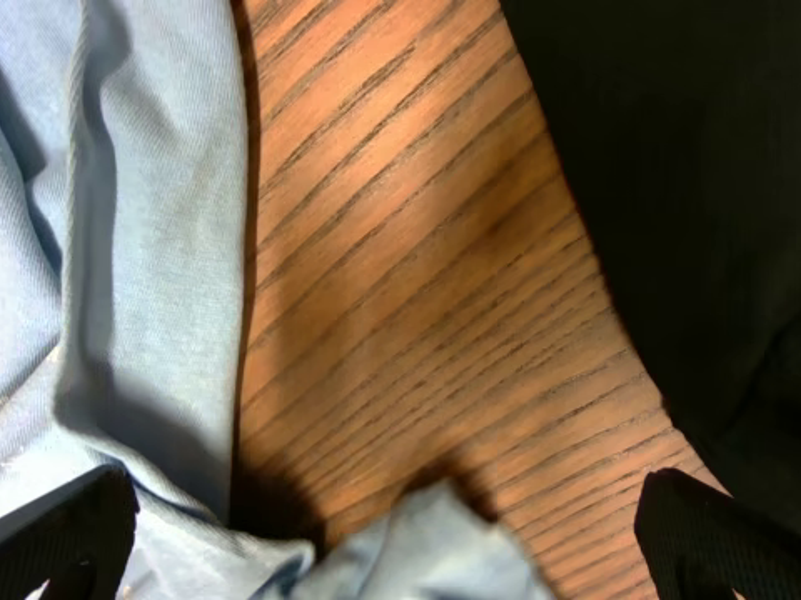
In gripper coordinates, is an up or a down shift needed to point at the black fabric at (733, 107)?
up

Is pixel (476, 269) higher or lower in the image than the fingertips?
higher

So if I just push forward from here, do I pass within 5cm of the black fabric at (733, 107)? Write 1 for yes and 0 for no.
0

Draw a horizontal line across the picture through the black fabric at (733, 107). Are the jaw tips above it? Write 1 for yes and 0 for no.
0

